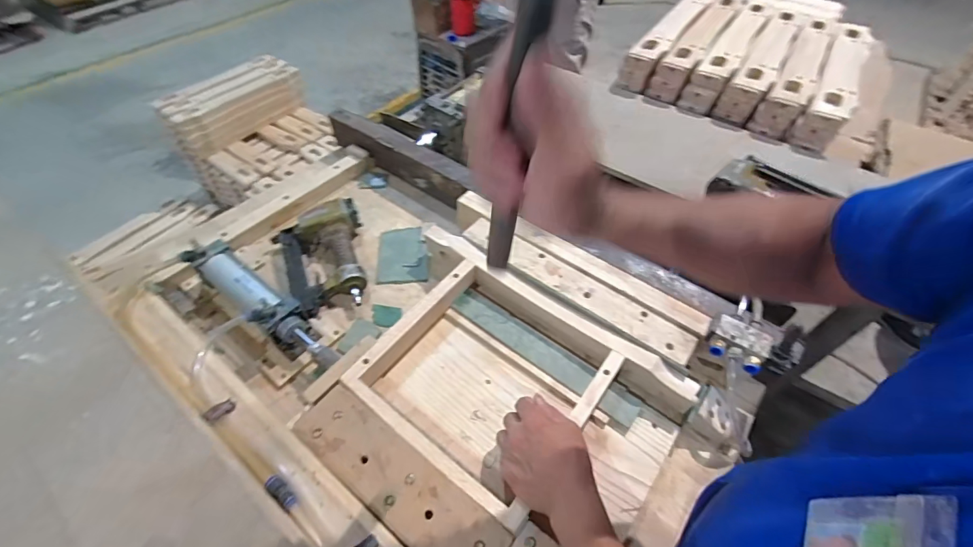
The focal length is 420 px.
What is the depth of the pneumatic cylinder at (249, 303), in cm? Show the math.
Edge pixels: (193, 242), (334, 363)
Real size: about 28.6 cm
Apparent size = sqrt((334 - 193)^2 + (363 - 242)^2) = 186 px
Distance from the camera = focal length * real size / apparent size = 420 * 28.6 / 186 = 64.6 cm
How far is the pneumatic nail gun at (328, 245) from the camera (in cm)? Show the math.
Edge pixels: (323, 202), (359, 306)
Real size: about 19.4 cm
Apparent size = sqrt((359 - 323)^2 + (306 - 202)^2) = 110 px
Distance from the camera = focal length * real size / apparent size = 420 * 19.4 / 110 = 74.1 cm
